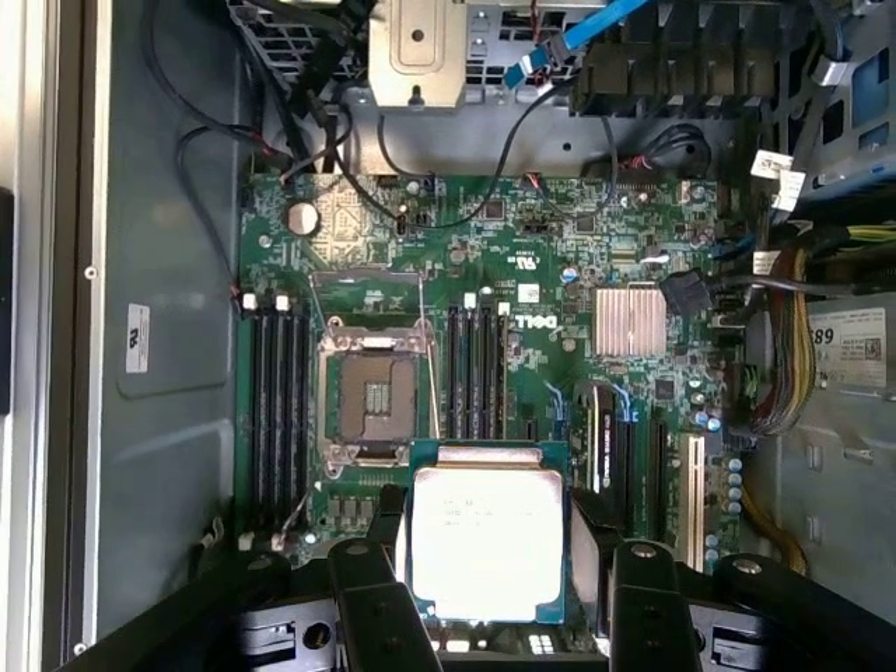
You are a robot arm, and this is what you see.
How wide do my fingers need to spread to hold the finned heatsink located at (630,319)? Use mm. 44 mm
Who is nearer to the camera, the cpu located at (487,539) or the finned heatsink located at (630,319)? the cpu
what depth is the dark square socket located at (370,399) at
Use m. 0.353 m
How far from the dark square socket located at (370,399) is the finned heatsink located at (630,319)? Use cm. 17.2 cm
